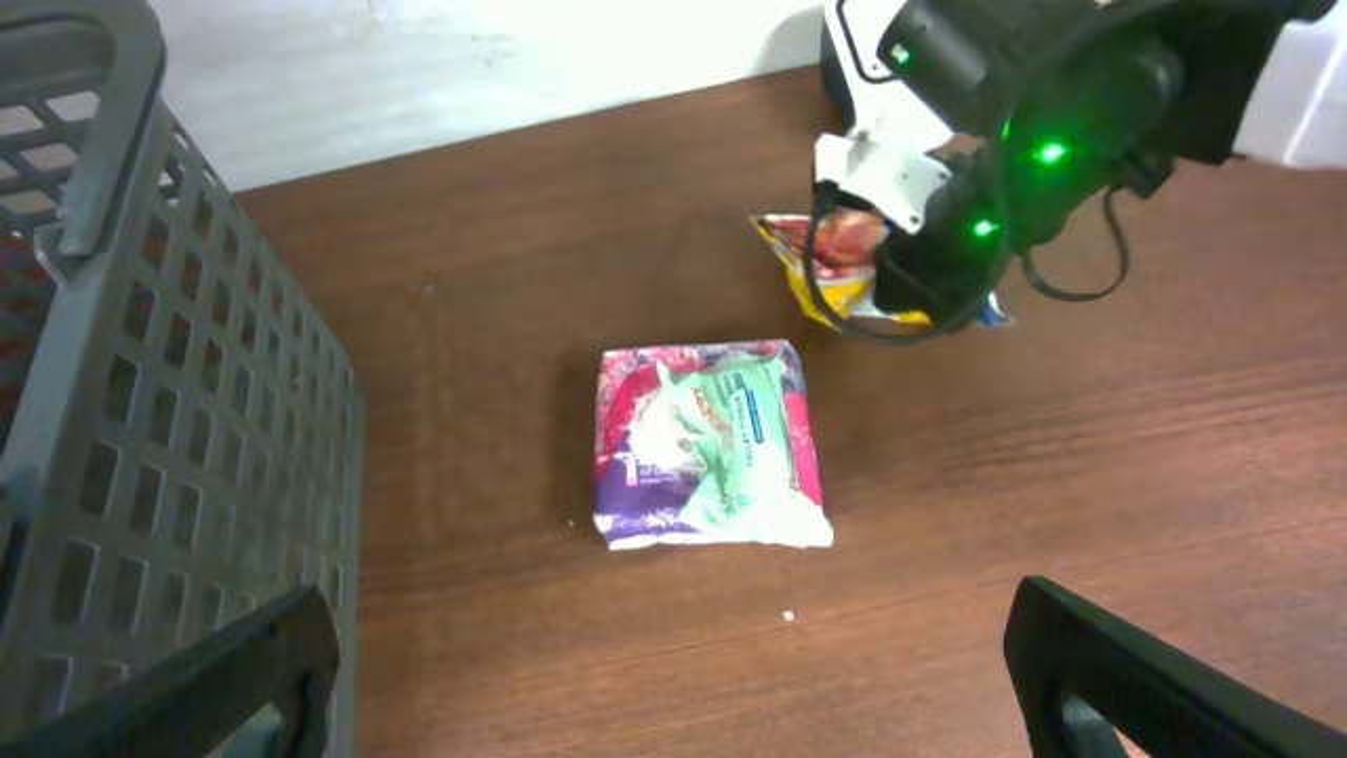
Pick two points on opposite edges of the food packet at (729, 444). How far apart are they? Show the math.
True span ~ 13.0 cm
Edges: (595, 446), (810, 444)
Span in the image = sqrt((810 - 595)**2 + (446 - 444)**2) = 215 px
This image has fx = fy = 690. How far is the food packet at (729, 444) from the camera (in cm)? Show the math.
Depth = focal length * true span / span in the image = 690 * 13.0 / 215 = 41.7 cm
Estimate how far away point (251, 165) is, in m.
0.629
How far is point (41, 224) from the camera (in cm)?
39.0
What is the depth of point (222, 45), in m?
0.532
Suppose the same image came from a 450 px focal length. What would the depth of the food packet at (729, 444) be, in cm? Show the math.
Depth = focal length * true span / span in the image = 450 * 13.0 / 215 = 27.2 cm
